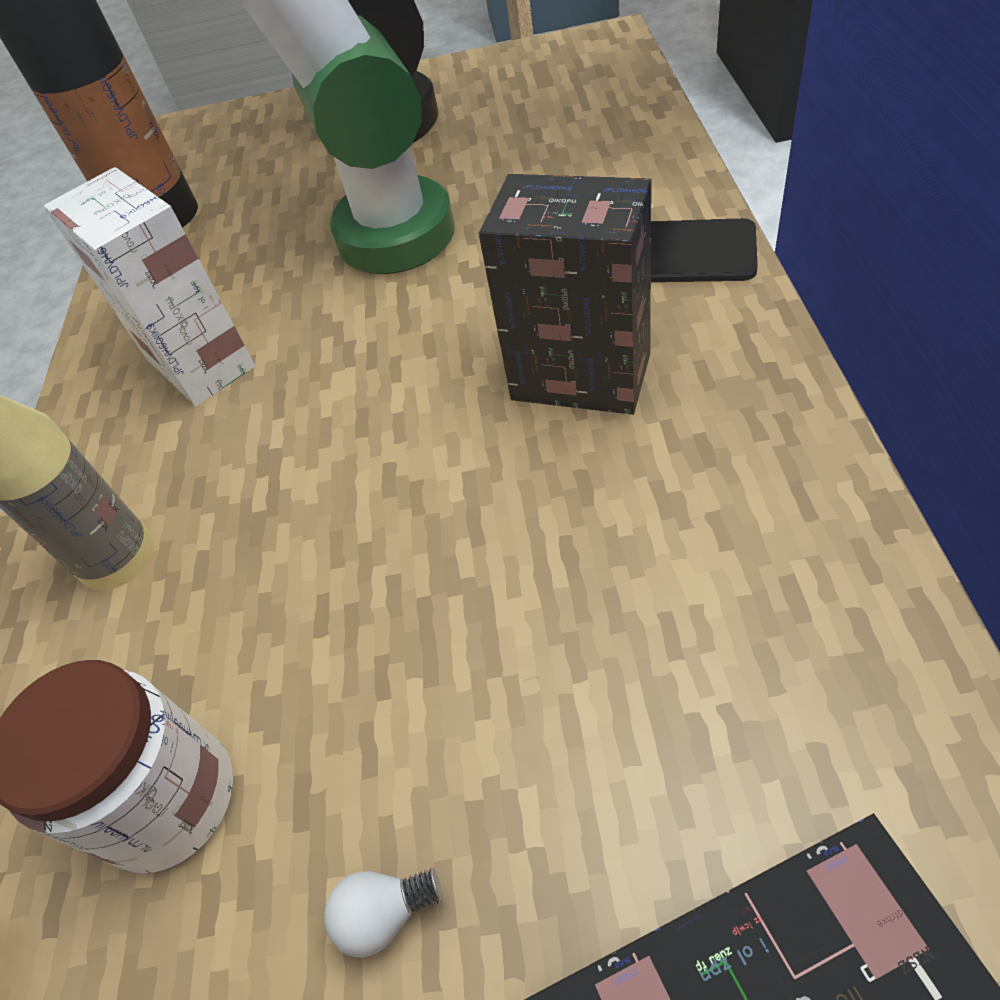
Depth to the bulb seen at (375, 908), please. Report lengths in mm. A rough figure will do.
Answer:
approximately 378 mm
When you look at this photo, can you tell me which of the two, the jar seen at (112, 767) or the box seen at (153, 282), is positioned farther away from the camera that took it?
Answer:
the box
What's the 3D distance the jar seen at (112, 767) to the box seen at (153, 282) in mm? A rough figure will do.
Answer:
approximately 363 mm
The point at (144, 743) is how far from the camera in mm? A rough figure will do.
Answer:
approximately 378 mm
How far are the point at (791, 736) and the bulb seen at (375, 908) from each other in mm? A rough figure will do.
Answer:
approximately 233 mm
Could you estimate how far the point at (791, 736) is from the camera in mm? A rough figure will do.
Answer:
approximately 431 mm
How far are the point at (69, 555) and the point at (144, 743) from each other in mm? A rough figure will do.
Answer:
approximately 202 mm
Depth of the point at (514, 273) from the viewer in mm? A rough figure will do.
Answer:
approximately 512 mm
